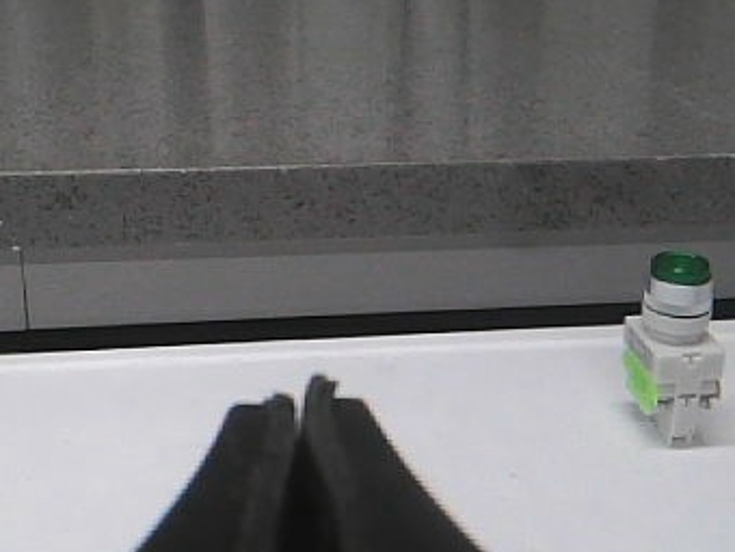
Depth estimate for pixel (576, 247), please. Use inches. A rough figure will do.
~22 in.
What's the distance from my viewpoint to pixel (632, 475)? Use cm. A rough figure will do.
~46 cm.
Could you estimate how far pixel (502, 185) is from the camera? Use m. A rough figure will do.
~0.53 m.
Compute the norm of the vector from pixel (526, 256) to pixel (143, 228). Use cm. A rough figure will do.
~20 cm.
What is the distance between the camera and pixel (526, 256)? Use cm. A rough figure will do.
~56 cm.
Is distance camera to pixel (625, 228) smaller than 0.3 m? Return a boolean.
False
